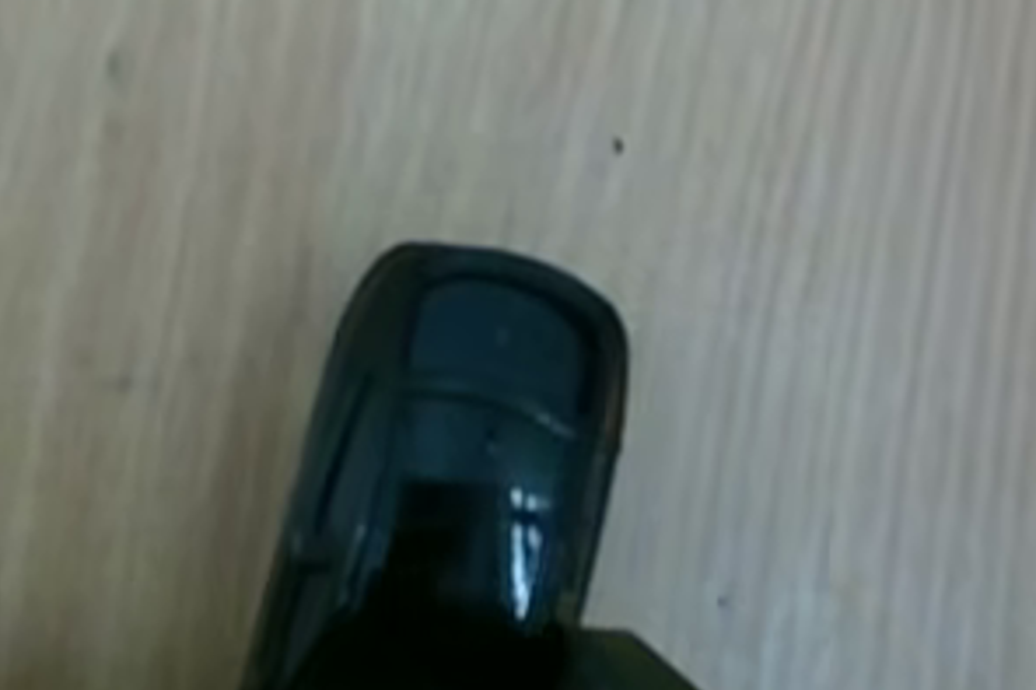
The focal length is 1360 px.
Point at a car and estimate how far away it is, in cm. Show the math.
Location: (425, 621)
Edge pixels: (270, 586), (561, 663)
Size in pixels = √((561 − 270)² + (663 − 586)²) = 301 px
Actual size ≈ 2.6 cm
Depth = focal length × actual size ÷ size in pixels = 1360 × 2.6 ÷ 301 = 11.7 cm
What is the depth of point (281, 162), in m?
0.137
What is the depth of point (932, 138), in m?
0.147
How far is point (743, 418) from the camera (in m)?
0.140
